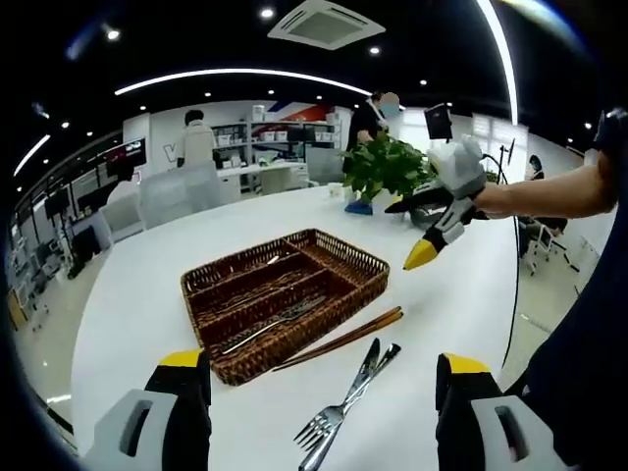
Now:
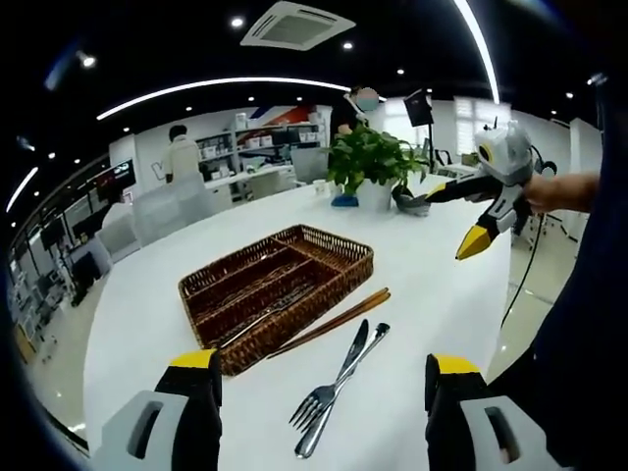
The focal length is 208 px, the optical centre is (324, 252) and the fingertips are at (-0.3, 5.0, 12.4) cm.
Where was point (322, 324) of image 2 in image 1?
[332, 339]
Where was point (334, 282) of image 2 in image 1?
[349, 297]
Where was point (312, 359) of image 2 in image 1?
[320, 376]
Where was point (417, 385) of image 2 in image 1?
[426, 410]
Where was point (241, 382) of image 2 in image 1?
[244, 393]
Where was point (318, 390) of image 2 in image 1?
[326, 409]
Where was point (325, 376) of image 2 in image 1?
[333, 395]
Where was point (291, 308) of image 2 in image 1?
[305, 322]
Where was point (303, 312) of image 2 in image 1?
[315, 326]
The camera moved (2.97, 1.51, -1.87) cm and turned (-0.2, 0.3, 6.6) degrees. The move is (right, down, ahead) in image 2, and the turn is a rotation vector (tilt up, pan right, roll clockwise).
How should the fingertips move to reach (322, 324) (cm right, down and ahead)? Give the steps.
Same point in image 1: (332, 339)
Lens distortion: too large to triangulate
Estimated depth: about 31.4 cm
Right of the camera: about -0.4 cm
Down from the camera: about 11.3 cm
Offset = (right, down, depth) - fingertips = (-0.4, 11.3, 31.4) - (-0.3, 5.0, 12.4) = (-0.1, 6.3, 19.0) cm
Would closing now pinch that exact spot? no
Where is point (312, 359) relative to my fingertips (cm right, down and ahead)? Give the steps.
Same point in image 1: (320, 376)
Lens distortion: too large to triangulate
Estimated depth: about 25.8 cm
Right of the camera: about -1.7 cm
Down from the camera: about 14.7 cm
Offset = (right, down, depth) - fingertips = (-1.7, 14.7, 25.8) - (-0.3, 5.0, 12.4) = (-1.4, 9.7, 13.4) cm
Would closing now pinch that exact spot? no
